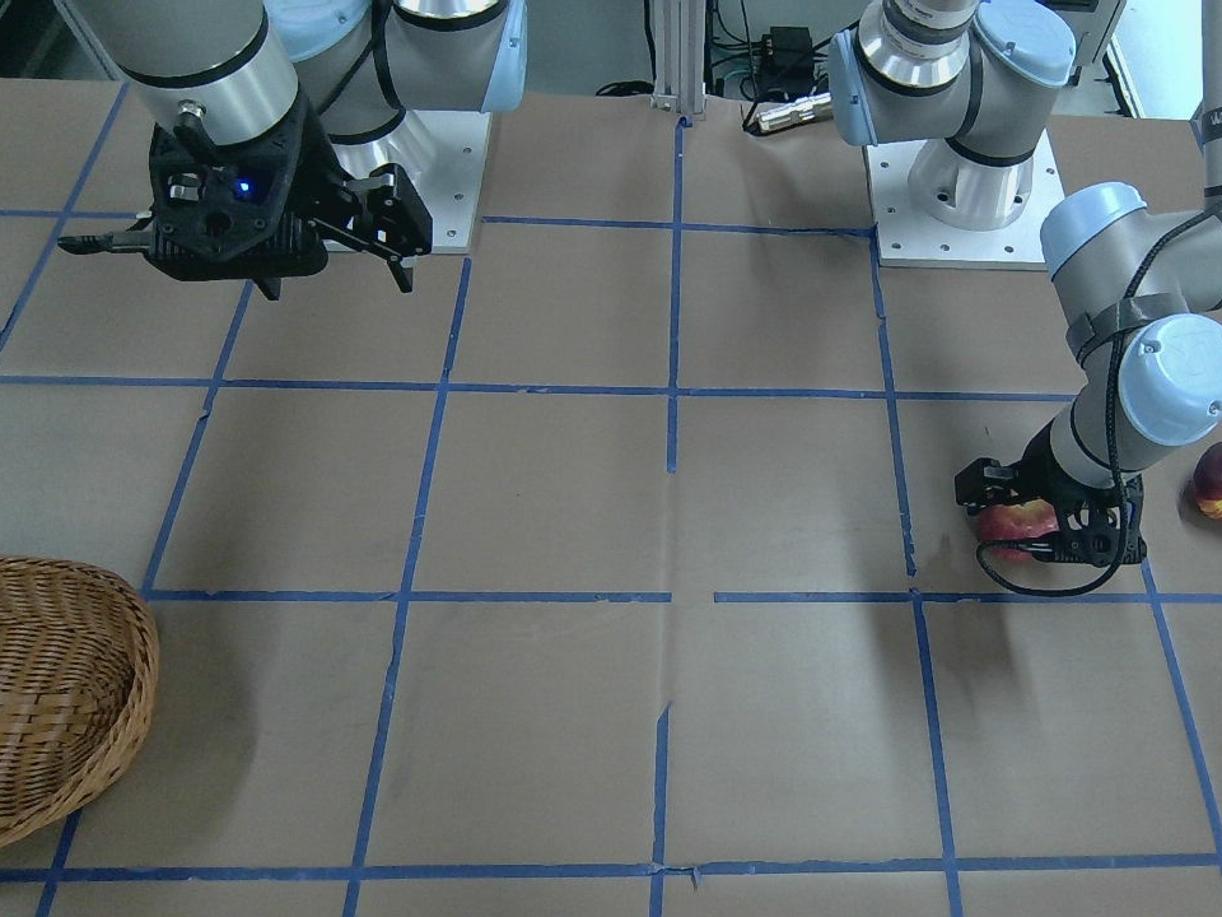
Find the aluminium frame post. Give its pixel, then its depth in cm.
(679, 26), 109.0 cm
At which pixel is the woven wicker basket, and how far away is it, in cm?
(38, 676), 77.0 cm
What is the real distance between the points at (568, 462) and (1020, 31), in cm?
65.3
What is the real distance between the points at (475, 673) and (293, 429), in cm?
34.4
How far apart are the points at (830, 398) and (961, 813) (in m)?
0.44
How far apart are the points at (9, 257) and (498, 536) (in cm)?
69.4
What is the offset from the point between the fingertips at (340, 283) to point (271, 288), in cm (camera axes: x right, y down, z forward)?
-4.3, 0.6, -1.2
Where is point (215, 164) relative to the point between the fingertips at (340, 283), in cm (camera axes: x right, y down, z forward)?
1.4, -2.5, -17.5
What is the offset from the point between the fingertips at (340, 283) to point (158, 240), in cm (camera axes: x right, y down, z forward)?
-1.4, 1.4, -17.6
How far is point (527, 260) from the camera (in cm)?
105.2
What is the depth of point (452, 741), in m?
0.78
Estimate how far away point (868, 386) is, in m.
0.99
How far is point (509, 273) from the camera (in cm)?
104.0
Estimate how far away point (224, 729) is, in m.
0.77
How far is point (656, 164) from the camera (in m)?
1.14
